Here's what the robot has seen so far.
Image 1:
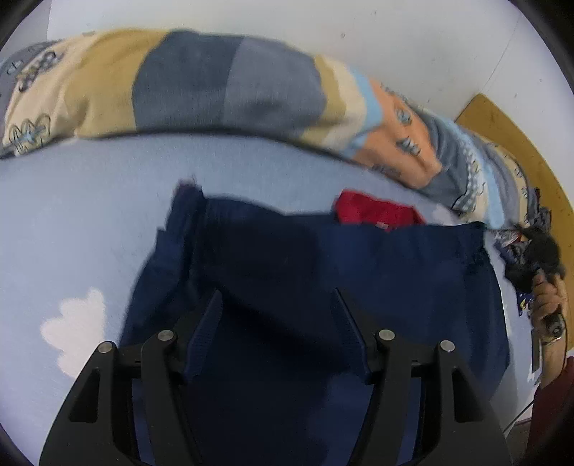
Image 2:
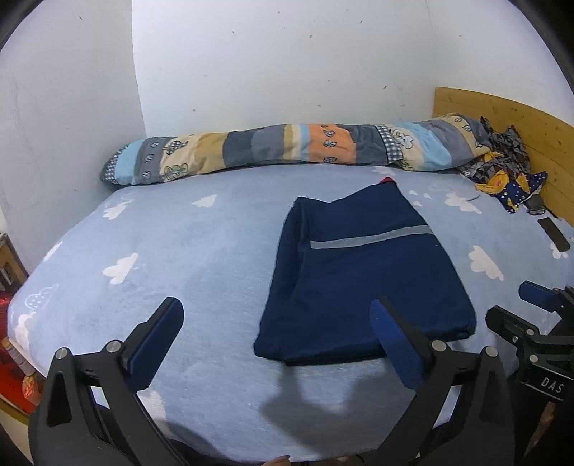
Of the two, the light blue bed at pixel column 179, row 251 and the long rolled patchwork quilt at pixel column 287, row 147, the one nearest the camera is the light blue bed.
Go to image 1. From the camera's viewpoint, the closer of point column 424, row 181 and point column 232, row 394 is point column 232, row 394.
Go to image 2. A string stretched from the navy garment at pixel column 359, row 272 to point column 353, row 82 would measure 122.1 cm.
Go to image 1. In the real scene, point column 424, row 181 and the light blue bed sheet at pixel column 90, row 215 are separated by 52.5 cm, point to point.
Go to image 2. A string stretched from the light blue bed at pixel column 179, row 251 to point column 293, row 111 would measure 105.6 cm.
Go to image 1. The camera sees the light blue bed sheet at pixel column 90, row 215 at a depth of 15.9 cm.
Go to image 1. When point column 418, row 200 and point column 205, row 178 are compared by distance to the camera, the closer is point column 205, row 178.
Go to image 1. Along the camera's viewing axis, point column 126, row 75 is 17.1 cm out.
